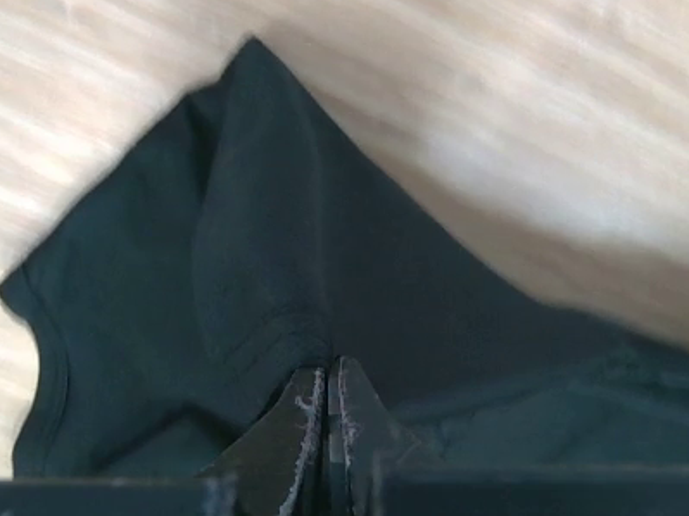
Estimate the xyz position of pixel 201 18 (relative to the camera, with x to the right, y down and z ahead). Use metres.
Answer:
(-0.051, -0.085, 0.242)

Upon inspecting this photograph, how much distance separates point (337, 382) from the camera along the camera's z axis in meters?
0.12

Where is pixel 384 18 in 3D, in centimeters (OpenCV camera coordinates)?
(1.4, -8.4, 23.9)

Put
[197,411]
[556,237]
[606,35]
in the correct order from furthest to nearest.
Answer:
[197,411]
[556,237]
[606,35]

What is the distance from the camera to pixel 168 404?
11.48 inches

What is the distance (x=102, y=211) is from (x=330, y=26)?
0.372 feet

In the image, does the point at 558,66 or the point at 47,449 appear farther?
the point at 47,449

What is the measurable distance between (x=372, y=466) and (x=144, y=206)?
0.678 ft

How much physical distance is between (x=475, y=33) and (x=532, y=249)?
85mm

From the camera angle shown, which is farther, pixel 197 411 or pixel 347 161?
pixel 197 411

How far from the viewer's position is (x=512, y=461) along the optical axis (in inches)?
11.85

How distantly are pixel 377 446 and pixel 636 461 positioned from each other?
253mm

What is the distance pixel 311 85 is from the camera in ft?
0.81

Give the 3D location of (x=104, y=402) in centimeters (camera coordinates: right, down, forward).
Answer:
(-10.5, 6.3, 29.3)

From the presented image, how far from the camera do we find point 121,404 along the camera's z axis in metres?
0.29

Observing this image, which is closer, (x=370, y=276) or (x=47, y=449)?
(x=370, y=276)

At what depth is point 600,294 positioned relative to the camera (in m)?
0.27

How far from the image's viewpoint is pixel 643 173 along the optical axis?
0.26m

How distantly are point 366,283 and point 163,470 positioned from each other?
129 millimetres

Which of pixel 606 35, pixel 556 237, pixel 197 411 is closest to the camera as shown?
pixel 606 35

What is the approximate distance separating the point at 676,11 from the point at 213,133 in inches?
6.65

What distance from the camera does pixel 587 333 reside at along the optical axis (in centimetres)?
27.6

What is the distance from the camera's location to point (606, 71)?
243mm
